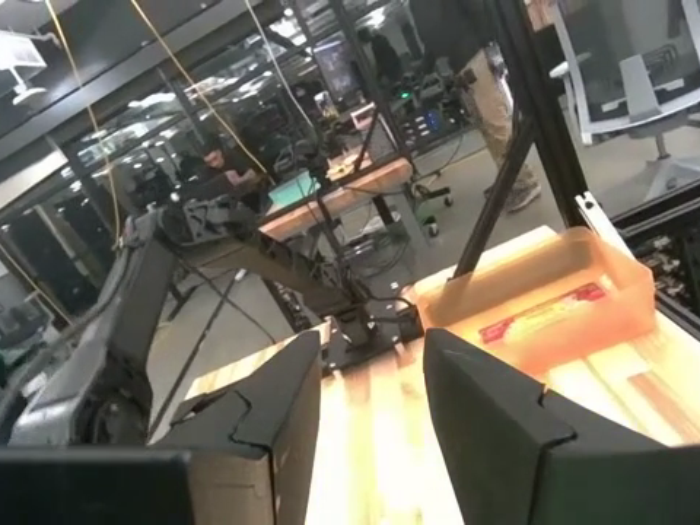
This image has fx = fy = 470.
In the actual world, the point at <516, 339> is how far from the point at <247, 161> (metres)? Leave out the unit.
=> 4.145
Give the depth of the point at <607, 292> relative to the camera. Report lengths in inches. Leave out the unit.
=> 23.9
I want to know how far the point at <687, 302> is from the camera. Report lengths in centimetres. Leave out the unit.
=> 72.4
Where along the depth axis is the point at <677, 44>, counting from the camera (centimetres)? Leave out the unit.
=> 217.2
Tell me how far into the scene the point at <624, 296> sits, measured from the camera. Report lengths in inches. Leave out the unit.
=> 20.2
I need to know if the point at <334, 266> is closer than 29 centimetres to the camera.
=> No
